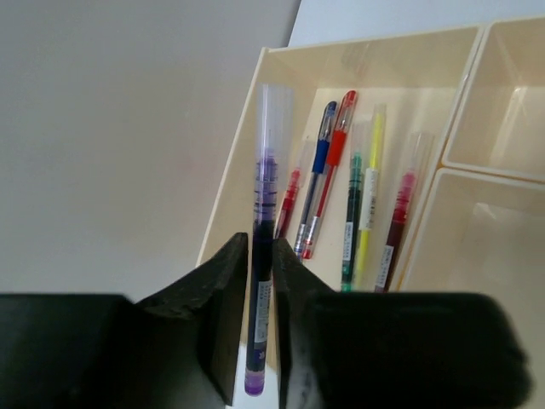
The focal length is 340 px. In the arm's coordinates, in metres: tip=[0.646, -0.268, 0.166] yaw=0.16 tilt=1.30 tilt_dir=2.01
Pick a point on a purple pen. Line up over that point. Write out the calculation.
Purple pen: at (263, 223)
Where the gripper would land: (388, 270)
Offset right in the image ≈ 0.014 m (measured in the arm's xy plane; from this camera angle, the point appears left of the landing spot)
Offset up in the image ≈ 0.006 m
Image right, in the arm's axes = (cos(yaw), sin(yaw)) = (cos(0.16), sin(0.16)) = (0.987, 0.159)
Image up, in the arm's axes = (-sin(yaw), cos(yaw)) = (-0.159, 0.987)
Move = offset right * image right + offset up * image up = 0.014 * (0.987, 0.159) + 0.006 * (-0.159, 0.987) = (0.013, 0.008) m
New position = tip + move = (0.646, -0.268) + (0.013, 0.008) = (0.659, -0.260) m
Length of the move = sqrt(0.013^2 + 0.008^2) = 0.015 m
Already lined up (within 0.02 m)? 0.015 < 0.02, so yes
